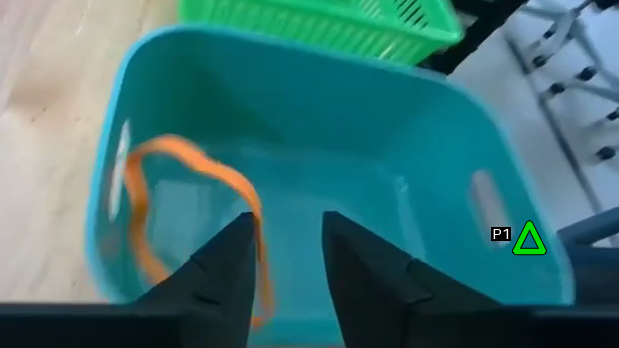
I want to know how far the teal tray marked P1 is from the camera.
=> 0.131 m.
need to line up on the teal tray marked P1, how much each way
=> Right: 0.087 m and down: 0.015 m.
